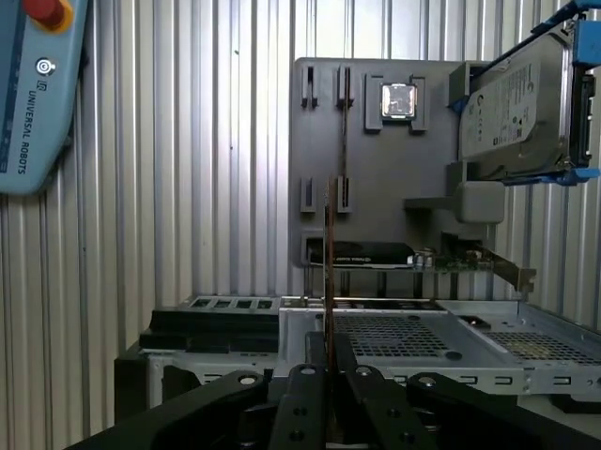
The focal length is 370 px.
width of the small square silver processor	34 mm.
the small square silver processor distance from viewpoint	366 mm.
